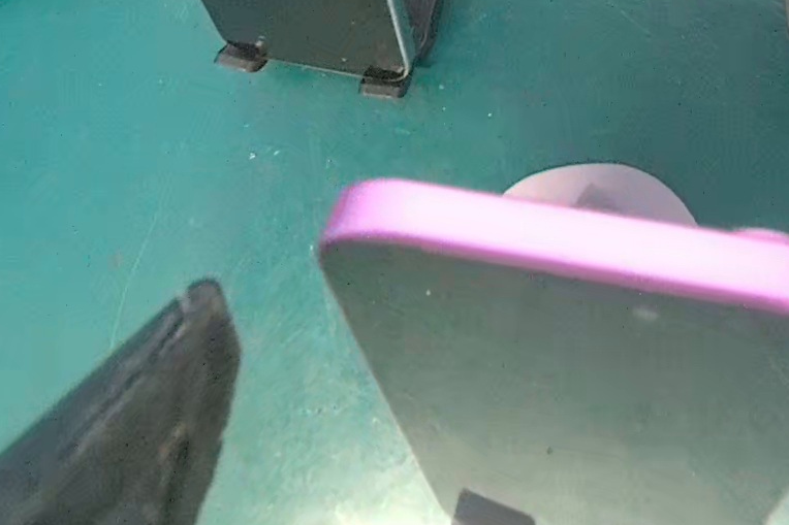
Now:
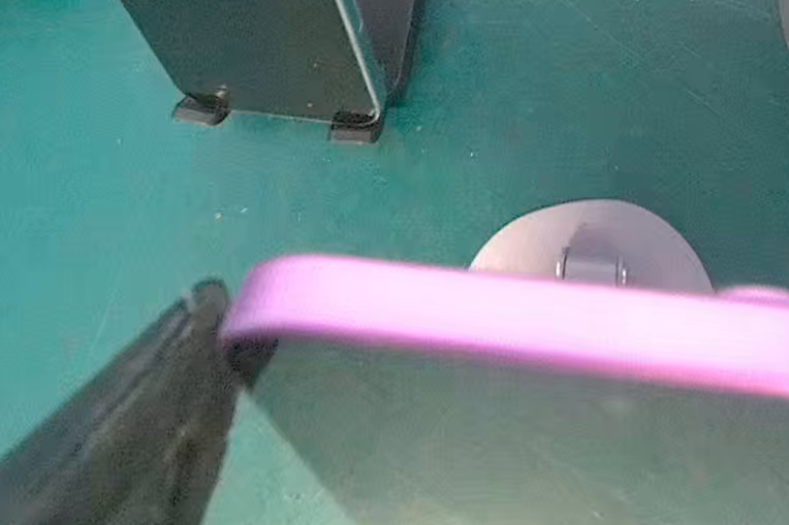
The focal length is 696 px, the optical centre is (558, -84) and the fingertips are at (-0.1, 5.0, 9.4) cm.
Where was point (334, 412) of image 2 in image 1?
[398, 307]
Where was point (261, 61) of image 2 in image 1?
[301, 16]
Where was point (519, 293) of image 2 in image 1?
[565, 218]
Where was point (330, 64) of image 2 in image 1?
[366, 23]
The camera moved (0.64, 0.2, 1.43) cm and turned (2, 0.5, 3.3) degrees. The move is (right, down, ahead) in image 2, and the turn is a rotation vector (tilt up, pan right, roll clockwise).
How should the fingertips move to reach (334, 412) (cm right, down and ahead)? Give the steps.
Same point in image 1: (398, 307)
Lens distortion: small
Corrected for the turn = (398, 307) rotated by (-2, -0.5, -3.3) degrees = (412, 349)
Disparity in x = 412 − 334 = 78 px
Pixels from centre = 412 − 558 = -146 px
Depth = (focal length × move right − pixels from centre × move ahead) ÷ disparity = (696 × 0.64 − (-146) × 1.43) ÷ 78 = (445.44 − (-208.78)) ÷ 78 = 654.22 ÷ 78 = 8.4 cm
Right of the camera ≈ -2.7 cm
Down from the camera ≈ 5.6 cm
Offset = (right, down, depth) − fingertips = (-2.7, 5.6, 8.4) − (-0.1, 5.0, 9.4) = (-2.6, 0.6, -1.0) cm
Would the fingertips close on that exact spot? maybe
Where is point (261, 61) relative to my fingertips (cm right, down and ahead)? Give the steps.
Same point in image 1: (301, 16)
Lens distortion: small
Corrected for the turn = (301, 16) rotated by (-2, -0.5, -3.3) degrees = (299, 56)
Disparity in x = 299 − 261 = 38 px
Pixels from centre = 299 − 558 = -259 px
Depth = (focal length × move right − pixels from centre × move ahead) ÷ disparity = (696 × 0.64 − (-259) × 1.43) ÷ 38 = (445.44 − (-370.37)) ÷ 38 = 815.81 ÷ 38 = 21.5 cm
Right of the camera ≈ -9.1 cm
Down from the camera ≈ 4.2 cm
Offset = (right, down, depth) − fingertips = (-9.1, 4.2, 21.5) − (-0.1, 5.0, 9.4) = (-9.0, -0.8, 12.1) cm
Would the fingertips close on that exact spot? no
